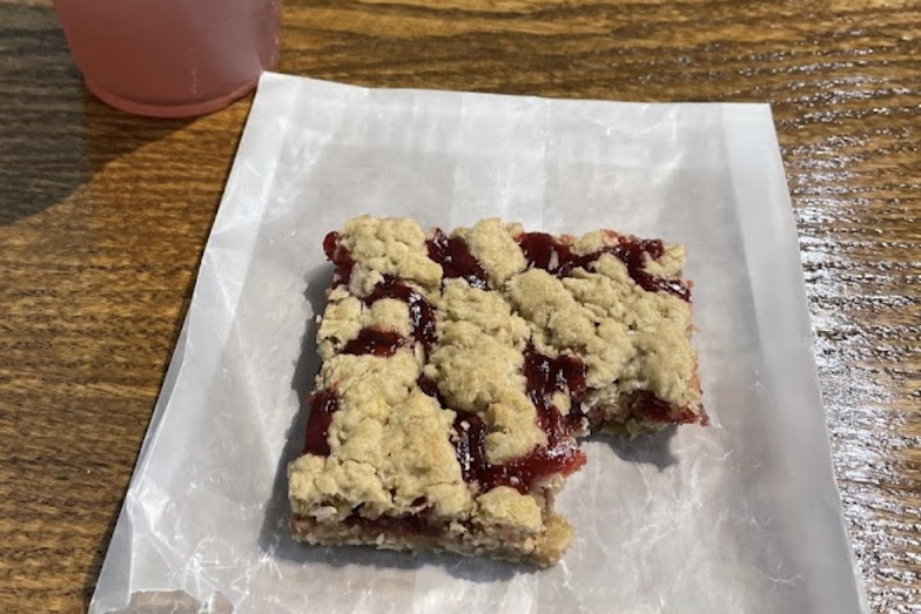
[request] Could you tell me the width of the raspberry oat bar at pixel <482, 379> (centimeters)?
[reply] 8.1
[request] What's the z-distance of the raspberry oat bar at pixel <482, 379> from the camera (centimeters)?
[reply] 32.3
